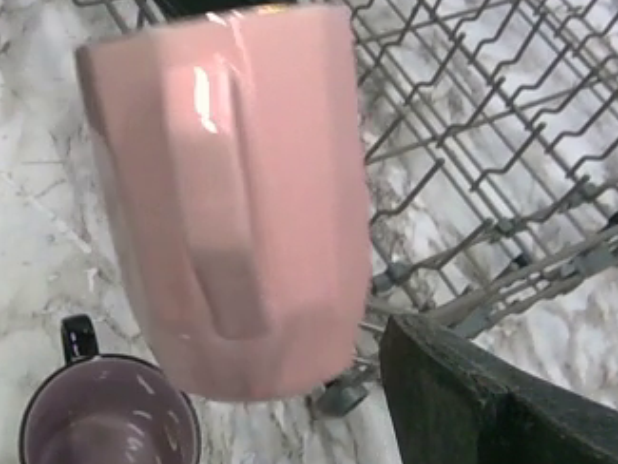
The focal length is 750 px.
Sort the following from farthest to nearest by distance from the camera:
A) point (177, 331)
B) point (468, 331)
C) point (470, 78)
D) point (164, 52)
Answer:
point (470, 78) → point (468, 331) → point (177, 331) → point (164, 52)

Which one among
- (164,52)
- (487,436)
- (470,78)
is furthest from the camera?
(470,78)

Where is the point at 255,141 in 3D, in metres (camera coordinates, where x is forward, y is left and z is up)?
(0.190, 0.014, 0.023)

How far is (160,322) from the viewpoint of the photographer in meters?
0.214

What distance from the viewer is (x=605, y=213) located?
25.22 inches

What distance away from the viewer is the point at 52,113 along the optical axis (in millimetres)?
552

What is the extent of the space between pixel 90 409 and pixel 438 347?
33.5cm

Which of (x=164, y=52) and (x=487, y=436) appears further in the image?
(x=164, y=52)

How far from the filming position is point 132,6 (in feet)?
2.073

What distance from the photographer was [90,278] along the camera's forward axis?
1.603 ft

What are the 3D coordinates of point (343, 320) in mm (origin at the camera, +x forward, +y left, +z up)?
(224, -9, -26)

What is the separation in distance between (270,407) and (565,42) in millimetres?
472

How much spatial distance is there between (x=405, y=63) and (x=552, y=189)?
0.543 feet

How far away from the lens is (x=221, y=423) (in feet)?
1.523

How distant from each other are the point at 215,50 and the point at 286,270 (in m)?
0.060

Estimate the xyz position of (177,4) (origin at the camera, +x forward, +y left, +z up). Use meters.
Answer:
(0.251, 0.045, 0.077)

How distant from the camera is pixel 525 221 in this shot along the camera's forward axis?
1.927 feet

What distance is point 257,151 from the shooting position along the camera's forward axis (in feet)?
0.626

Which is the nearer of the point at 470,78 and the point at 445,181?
the point at 445,181

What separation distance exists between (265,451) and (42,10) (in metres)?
0.402

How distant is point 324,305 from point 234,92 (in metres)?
0.067

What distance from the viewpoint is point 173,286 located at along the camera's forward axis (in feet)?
0.668

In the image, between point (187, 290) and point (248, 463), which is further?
point (248, 463)
